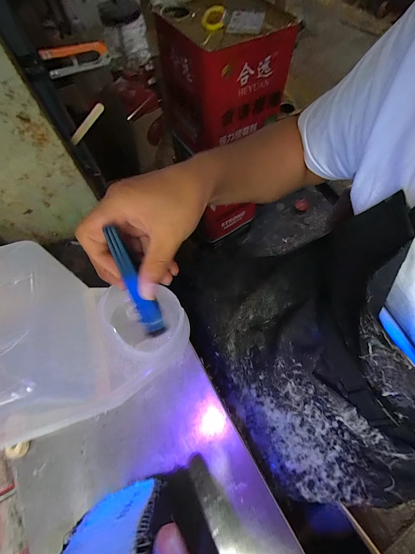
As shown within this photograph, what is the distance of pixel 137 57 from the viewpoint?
2.234 meters

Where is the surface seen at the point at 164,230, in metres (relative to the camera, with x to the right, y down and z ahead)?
(-0.037, -0.039, 0.219)

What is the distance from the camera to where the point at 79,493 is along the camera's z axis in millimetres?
267

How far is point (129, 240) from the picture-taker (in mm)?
251

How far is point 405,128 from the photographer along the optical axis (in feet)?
0.693

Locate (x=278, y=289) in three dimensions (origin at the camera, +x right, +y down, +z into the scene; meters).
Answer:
(0.118, 0.022, 0.417)

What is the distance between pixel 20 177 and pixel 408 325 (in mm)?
429

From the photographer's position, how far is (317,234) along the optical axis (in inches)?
44.20

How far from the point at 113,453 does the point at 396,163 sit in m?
0.408

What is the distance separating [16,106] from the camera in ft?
0.801

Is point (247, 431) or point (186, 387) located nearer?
point (186, 387)

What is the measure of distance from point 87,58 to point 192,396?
40.1cm

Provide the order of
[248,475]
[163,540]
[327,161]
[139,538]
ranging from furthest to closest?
1. [327,161]
2. [248,475]
3. [139,538]
4. [163,540]

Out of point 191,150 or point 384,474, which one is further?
point 191,150

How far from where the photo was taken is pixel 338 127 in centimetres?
27.8

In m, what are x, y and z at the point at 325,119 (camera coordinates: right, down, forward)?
(0.135, -0.178, 0.290)

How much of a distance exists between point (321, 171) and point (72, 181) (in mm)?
321

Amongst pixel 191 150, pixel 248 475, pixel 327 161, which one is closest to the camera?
pixel 248 475

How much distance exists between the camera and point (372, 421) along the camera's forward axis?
31.8cm

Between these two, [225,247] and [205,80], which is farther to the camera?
[225,247]

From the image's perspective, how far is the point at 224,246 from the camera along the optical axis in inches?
42.56

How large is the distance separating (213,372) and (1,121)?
0.395 meters

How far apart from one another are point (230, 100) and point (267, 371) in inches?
22.89
